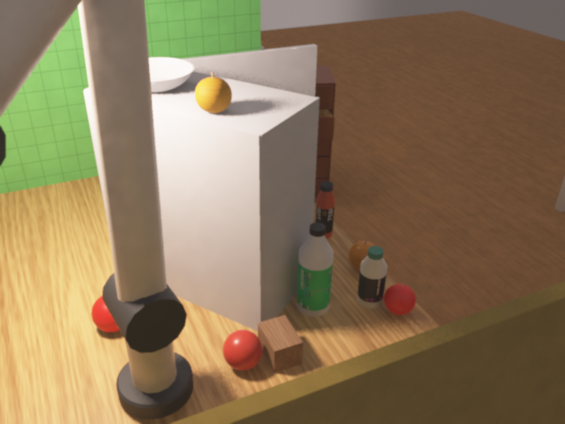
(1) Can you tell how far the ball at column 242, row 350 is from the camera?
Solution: The ball at column 242, row 350 sits about 95.1 centimeters away.
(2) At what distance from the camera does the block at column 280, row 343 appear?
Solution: It's roughly 97.4 centimeters from the lens.
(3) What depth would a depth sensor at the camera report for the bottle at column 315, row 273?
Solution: 105.5 centimeters.
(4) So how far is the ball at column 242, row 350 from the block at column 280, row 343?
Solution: 6.9 centimeters or so.
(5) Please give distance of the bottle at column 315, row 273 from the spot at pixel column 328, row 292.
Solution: Somewhere around 6.6 centimeters.
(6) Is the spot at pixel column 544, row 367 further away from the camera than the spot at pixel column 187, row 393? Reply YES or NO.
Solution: NO.
